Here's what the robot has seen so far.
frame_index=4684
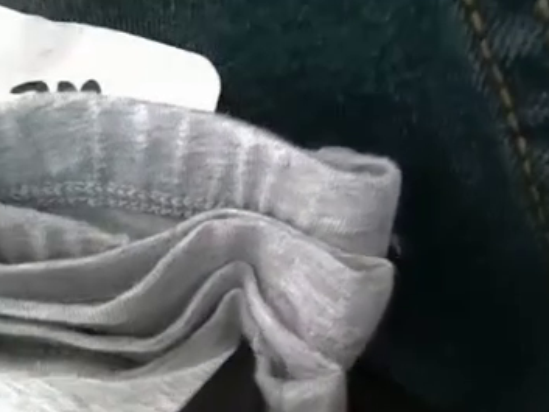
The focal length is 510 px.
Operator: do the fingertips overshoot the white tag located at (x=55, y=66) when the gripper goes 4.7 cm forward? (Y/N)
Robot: Y
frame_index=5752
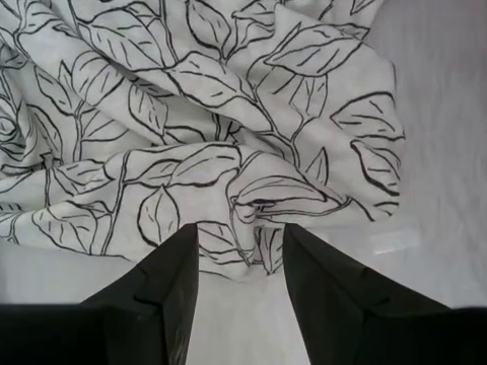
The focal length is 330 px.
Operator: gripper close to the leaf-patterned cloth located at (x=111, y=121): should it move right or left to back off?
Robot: right
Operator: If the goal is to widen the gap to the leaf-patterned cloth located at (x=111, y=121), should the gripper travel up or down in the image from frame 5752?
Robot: down
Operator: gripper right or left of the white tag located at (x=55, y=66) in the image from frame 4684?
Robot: right
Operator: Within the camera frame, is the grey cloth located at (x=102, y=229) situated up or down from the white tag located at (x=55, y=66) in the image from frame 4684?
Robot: down
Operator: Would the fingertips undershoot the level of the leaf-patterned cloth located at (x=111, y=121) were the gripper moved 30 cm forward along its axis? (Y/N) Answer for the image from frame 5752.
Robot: N
